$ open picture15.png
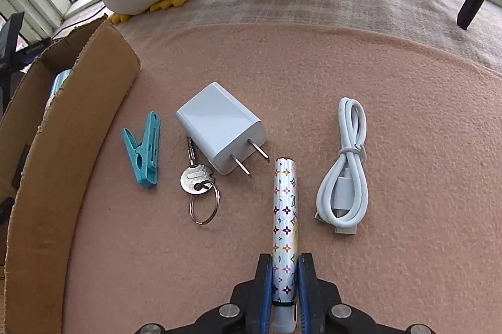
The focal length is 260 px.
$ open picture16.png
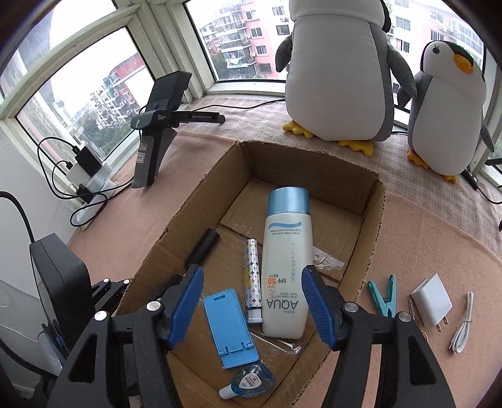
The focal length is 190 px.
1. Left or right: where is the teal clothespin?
right
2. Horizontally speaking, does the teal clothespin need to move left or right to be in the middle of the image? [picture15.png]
right
